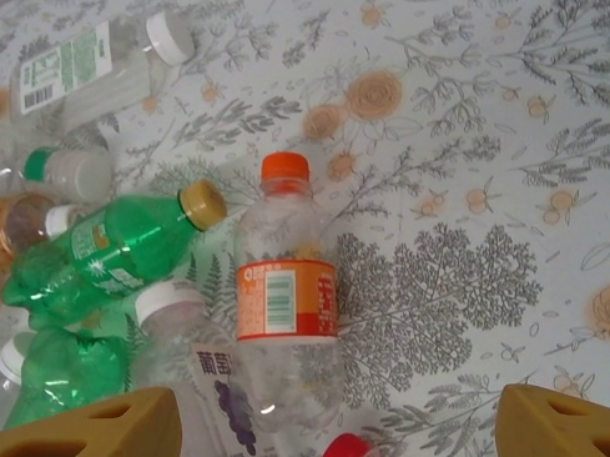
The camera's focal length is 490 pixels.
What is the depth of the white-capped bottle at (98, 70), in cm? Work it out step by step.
Actual size ~ 16.0 cm
Endpoints: (11, 107), (190, 33)
Size in the image = sqrt((190 - 11)**2 + (107 - 33)**2) = 194 px
Distance = focal length * actual size / size in the image = 490 * 16.0 / 194 = 40.4 cm
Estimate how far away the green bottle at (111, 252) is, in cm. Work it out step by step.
Actual size ~ 16.1 cm
Endpoints: (11, 305), (220, 196)
Size in the image = sqrt((220 - 11)**2 + (305 - 196)**2) = 236 px
Distance = focal length * actual size / size in the image = 490 * 16.1 / 236 = 33.4 cm
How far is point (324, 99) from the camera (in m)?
0.35
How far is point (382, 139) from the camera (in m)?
0.33
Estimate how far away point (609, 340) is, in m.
0.26
